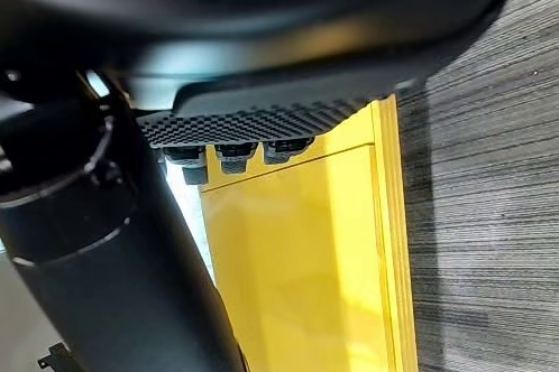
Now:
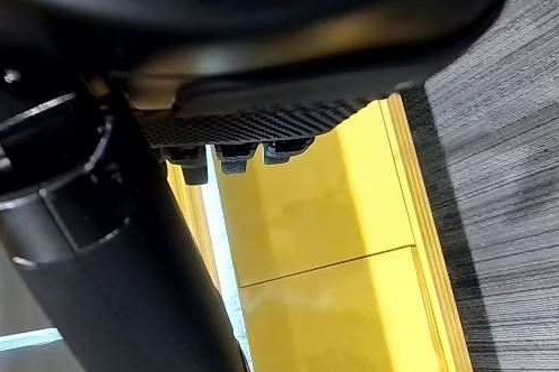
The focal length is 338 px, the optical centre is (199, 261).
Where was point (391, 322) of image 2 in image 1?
[343, 229]
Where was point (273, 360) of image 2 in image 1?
[232, 266]
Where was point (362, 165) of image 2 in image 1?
hidden
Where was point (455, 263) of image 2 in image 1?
[417, 170]
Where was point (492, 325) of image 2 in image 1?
[440, 232]
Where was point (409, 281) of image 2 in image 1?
[365, 188]
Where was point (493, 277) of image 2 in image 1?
[450, 184]
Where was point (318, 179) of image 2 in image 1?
hidden
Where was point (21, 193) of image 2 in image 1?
on the gripper
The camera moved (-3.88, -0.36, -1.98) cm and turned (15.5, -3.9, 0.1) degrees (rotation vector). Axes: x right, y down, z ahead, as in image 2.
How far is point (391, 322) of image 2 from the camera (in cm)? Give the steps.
Match in image 1: (343, 229)
Lens distortion: small
With the camera's turn undone = (343, 229) rotated by (-15.5, 3.9, -0.1) degrees = (373, 321)
Shift in x = 373 - 391 = -18 px
Pixels from centre = 373 - 199 = 174 px
Depth = (focal length × move right - pixels from centre × move ahead) / shift = (338 × (-3.88) - 174 × (-1.98)) / (-18) = (-1311.44 - (-344.52)) / (-18) = -966.92 / (-18) = 53.7 cm
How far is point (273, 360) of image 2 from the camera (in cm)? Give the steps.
Match in image 1: (232, 266)
Lens distortion: small
With the camera's turn undone = (232, 266) rotated by (-15.5, 3.9, -0.1) degrees = (258, 361)
Shift in x = 258 - 273 = -15 px
Pixels from centre = 258 - 199 = 59 px
Depth = (focal length × move right - pixels from centre × move ahead) / shift = (338 × (-3.88) - 59 × (-1.98)) / (-15) = (-1311.44 - (-116.82)) / (-15) = -1194.62 / (-15) = 79.6 cm
